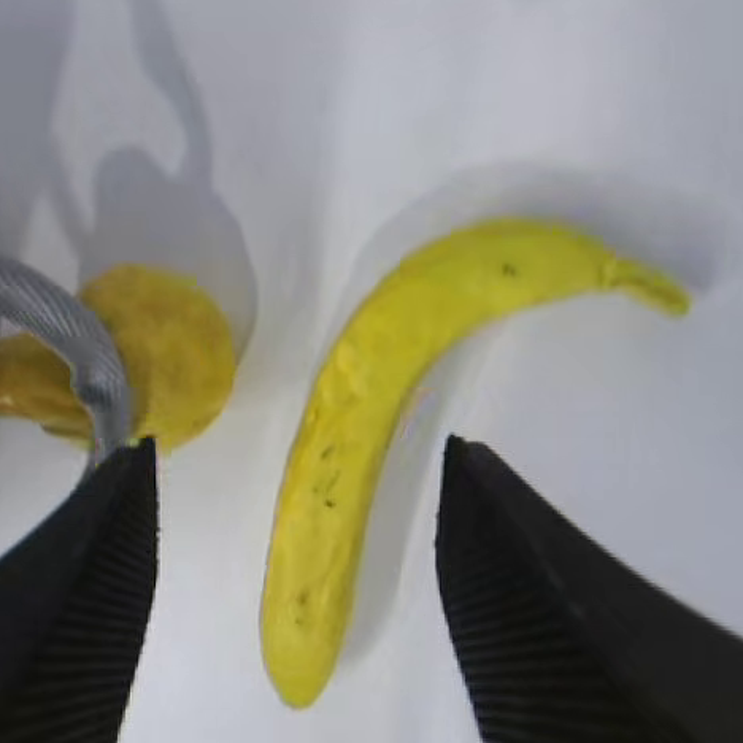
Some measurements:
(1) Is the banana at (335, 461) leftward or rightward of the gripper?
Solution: Right, no doubt.
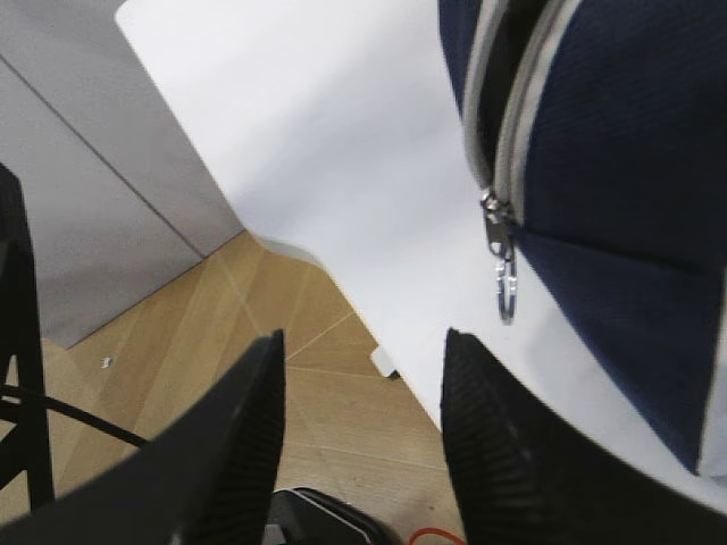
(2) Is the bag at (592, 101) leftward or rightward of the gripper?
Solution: Right, no doubt.
